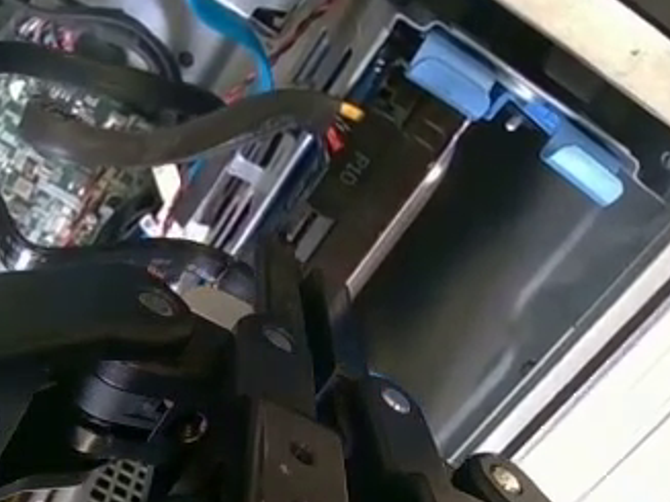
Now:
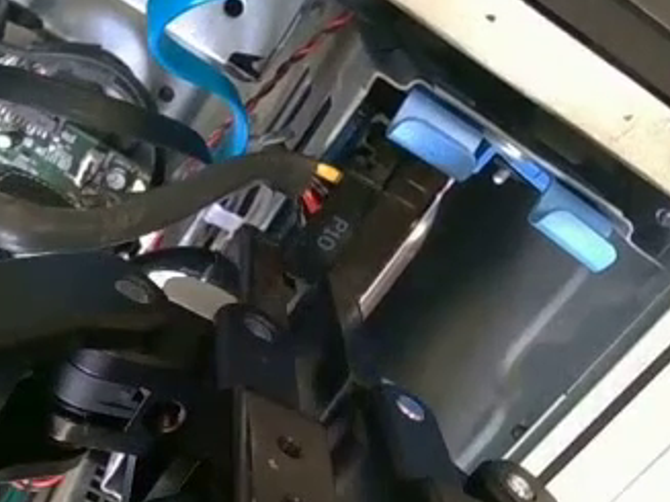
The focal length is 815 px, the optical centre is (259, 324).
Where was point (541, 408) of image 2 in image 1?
[549, 344]
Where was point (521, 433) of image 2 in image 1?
[529, 368]
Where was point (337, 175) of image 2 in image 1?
[359, 113]
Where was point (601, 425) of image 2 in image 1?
[607, 355]
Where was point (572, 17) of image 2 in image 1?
out of view
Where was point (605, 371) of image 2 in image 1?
[612, 302]
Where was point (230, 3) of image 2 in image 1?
out of view
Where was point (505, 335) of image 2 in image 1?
[515, 280]
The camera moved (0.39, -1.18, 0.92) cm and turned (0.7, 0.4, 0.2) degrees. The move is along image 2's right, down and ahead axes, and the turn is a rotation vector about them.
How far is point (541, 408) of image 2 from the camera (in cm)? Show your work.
Match in image 1: (549, 344)
Lens distortion: small
Without the rotation = (549, 344) rotated by (-0.7, -0.4, -0.2) degrees = (543, 353)
Parallax in y = 353 − 408 = -55 px
Pixels from centre = 353 − 324 = 29 px
Depth = (focal length × move down − pixels from centre × move ahead) ÷ parallax = (815 × (-1.18) − 29 × 0.92) ÷ (-55) = (-961.7 − 26.68) ÷ (-55) = -988.38 ÷ (-55) = 18.0 cm
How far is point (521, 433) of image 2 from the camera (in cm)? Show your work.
Match in image 1: (529, 368)
Lens distortion: small
Without the rotation = (529, 368) rotated by (-0.7, -0.4, -0.2) degrees = (523, 377)
Parallax in y = 377 − 433 = -56 px
Pixels from centre = 377 − 324 = 53 px
Depth = (focal length × move down − pixels from centre × move ahead) ÷ parallax = (815 × (-1.18) − 53 × 0.92) ÷ (-56) = (-961.7 − 48.76) ÷ (-56) = -1010.46 ÷ (-56) = 18.0 cm
